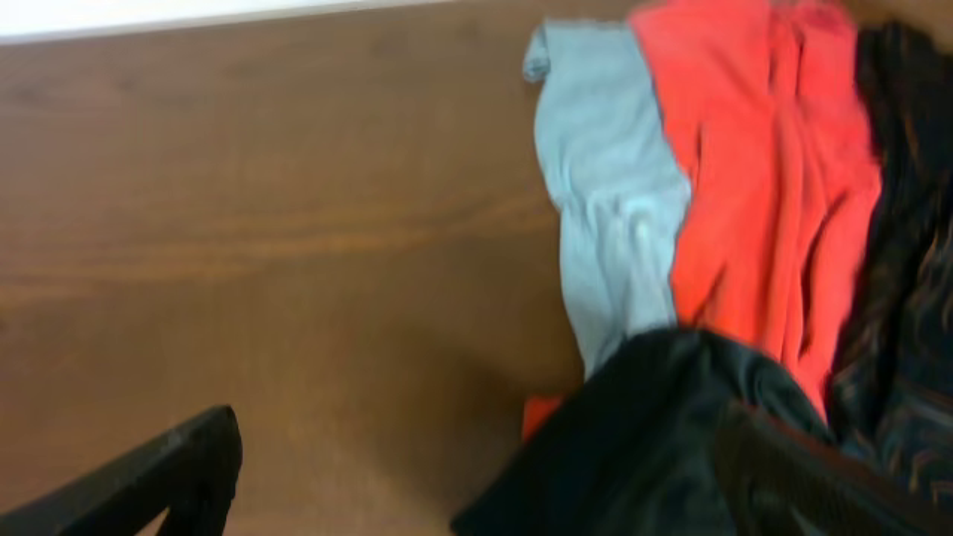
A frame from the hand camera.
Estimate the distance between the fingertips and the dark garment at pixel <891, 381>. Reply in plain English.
Right now, the dark garment at pixel <891, 381> is 0.272 meters from the gripper tips.
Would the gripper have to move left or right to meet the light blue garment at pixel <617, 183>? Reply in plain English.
With respect to the fingers, the light blue garment at pixel <617, 183> is located on the right.
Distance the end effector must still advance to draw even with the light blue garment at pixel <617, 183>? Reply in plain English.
The along-axis distance from the fingertips to the light blue garment at pixel <617, 183> works out to 0.270 meters.
